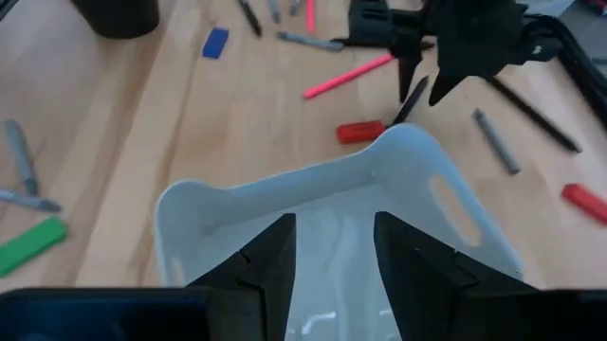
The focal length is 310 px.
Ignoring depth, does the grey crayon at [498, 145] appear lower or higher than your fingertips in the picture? higher
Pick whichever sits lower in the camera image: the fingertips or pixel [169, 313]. pixel [169, 313]
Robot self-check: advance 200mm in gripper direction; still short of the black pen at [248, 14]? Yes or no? yes
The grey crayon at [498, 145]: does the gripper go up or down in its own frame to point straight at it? down
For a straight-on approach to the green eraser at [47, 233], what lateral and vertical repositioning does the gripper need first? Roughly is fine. left by 208mm / down by 71mm
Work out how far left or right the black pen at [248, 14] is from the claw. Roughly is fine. left by 87mm
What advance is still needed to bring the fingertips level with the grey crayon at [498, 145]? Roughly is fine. roughly 225mm
